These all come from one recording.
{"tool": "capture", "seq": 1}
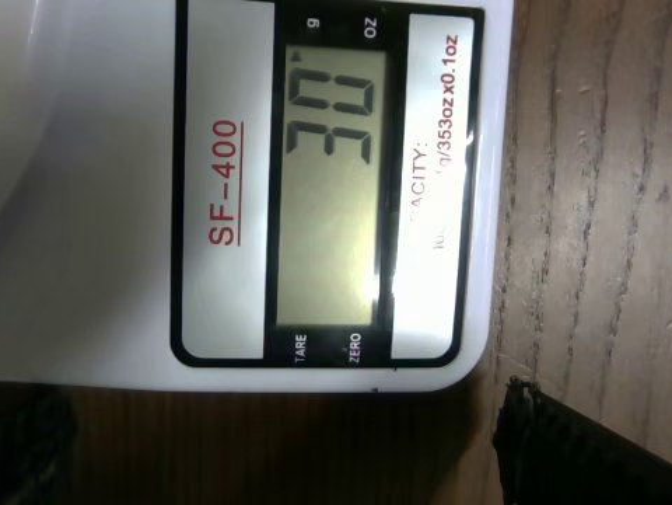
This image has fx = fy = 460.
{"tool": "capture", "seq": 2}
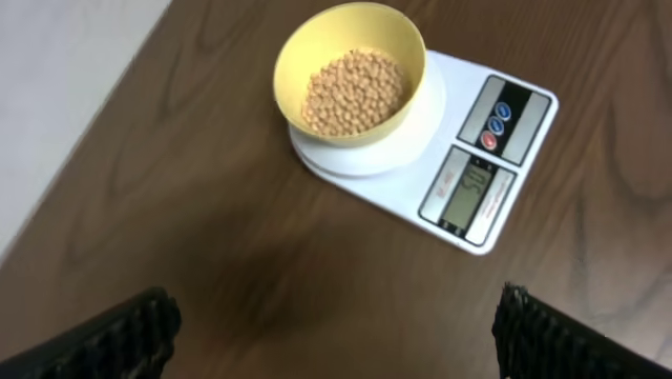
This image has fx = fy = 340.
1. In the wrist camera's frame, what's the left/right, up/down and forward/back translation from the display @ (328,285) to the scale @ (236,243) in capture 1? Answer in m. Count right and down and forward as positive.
-0.017, -0.008, -0.002
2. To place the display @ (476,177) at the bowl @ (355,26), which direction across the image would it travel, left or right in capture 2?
left
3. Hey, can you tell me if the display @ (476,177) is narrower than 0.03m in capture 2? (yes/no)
yes
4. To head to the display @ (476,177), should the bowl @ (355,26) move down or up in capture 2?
down
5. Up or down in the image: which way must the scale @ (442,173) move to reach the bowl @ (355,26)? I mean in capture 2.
up
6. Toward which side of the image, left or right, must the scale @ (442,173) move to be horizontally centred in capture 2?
left
